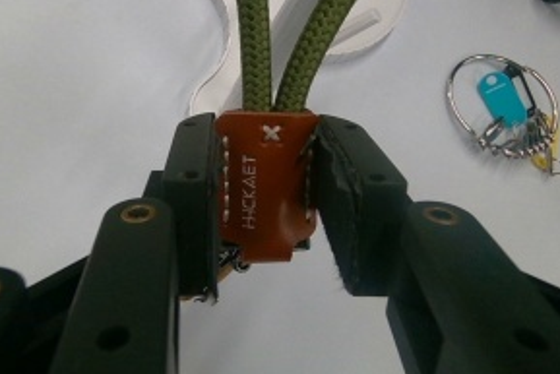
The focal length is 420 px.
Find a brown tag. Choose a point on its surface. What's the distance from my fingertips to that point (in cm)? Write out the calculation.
Where the fingertips would meet: pixel (259, 138), depth ~ 10.8 cm
Brown tag: pixel (266, 210), depth ~ 10.0 cm
Forward = object depth - fingertip depth = 10.0 - 10.8 = -0.8 cm
Right of the fingertips ~ 0.1 cm
Down from the fingertips ~ 1.7 cm
Total distance = sqrt(forward**2 + right**2 + down**2) = sqrt((-0.8)**2 + 0.1**2 + 1.7**2) = 1.9 cm
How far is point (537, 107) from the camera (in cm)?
35.3
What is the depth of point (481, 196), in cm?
32.0
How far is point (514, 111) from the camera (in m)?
0.33
